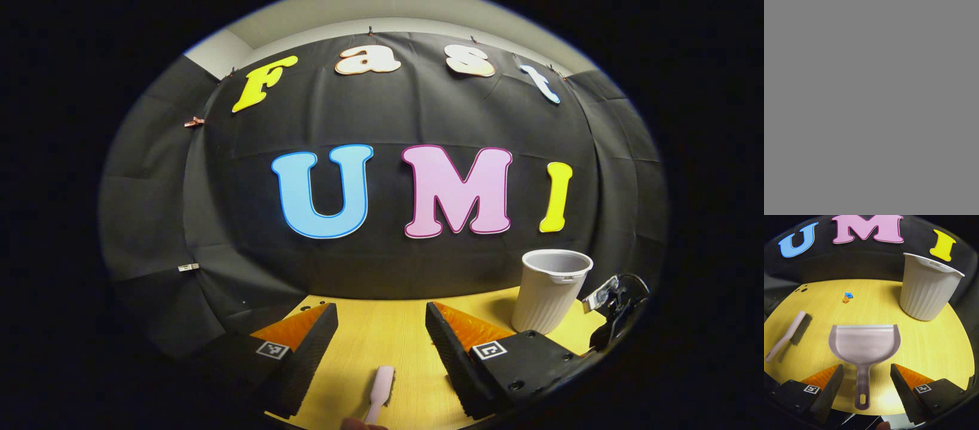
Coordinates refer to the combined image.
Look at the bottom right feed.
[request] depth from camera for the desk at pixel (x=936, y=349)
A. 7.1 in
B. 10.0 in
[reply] B
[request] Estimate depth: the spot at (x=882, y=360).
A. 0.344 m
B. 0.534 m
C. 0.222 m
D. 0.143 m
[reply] C
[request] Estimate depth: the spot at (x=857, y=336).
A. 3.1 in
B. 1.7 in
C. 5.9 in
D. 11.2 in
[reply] D
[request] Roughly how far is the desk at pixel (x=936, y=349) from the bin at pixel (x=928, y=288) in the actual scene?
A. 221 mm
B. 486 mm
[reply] A
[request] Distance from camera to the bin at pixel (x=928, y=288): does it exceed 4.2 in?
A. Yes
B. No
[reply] A
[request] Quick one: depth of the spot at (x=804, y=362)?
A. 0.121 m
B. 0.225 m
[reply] B
